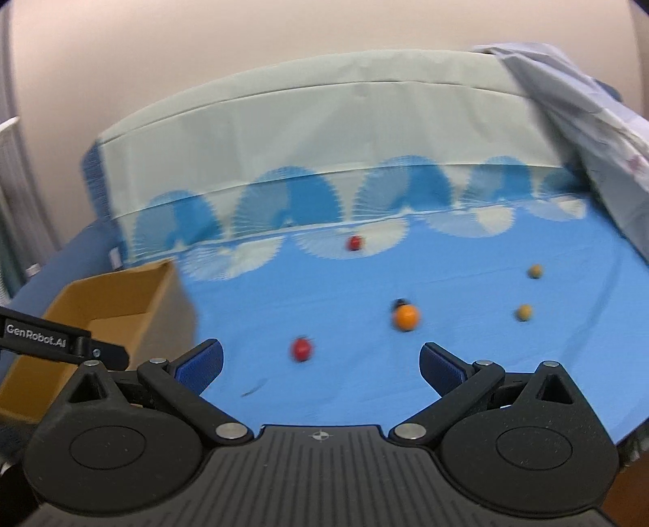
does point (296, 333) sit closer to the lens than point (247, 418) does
nope
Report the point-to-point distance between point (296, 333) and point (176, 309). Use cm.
Looks like 20.2 centimetres.
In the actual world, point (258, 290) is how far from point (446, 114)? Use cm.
They're about 62.4 centimetres apart.
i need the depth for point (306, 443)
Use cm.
It's 5.4 centimetres away.
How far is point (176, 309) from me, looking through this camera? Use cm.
Roughly 45.3 centimetres from the viewpoint.
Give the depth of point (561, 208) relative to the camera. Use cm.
It's about 64.7 centimetres away.
